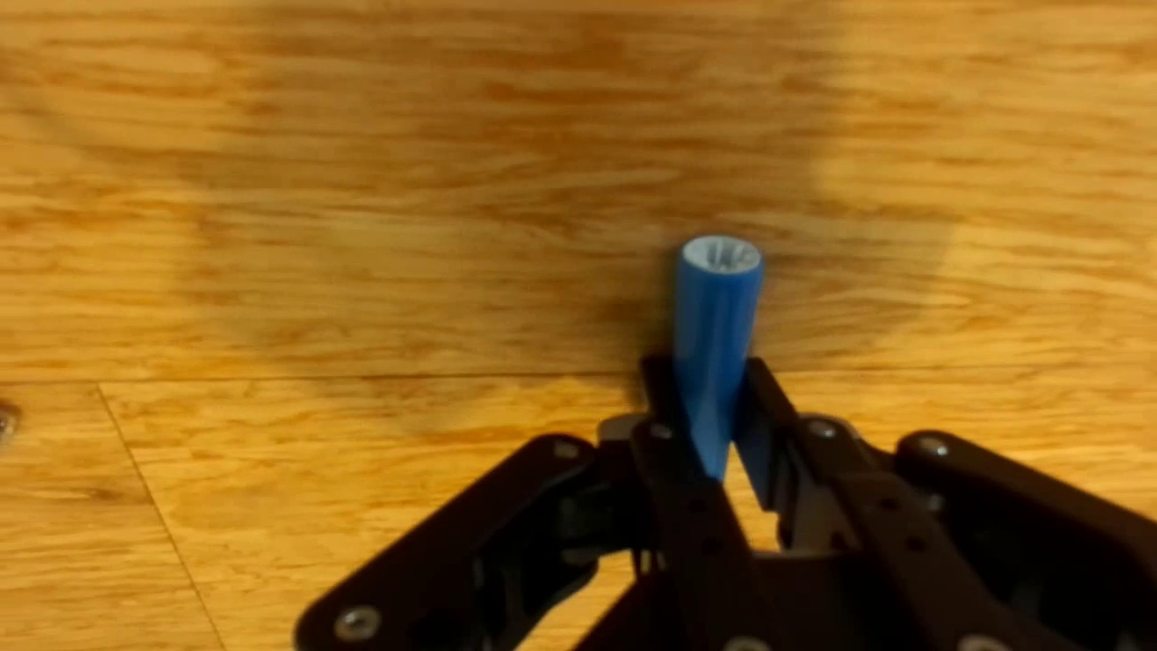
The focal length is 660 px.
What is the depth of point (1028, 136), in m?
0.139
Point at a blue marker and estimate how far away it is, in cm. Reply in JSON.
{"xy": [719, 316], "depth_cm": 14.0}
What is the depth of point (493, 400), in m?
0.168
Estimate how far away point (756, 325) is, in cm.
16.1
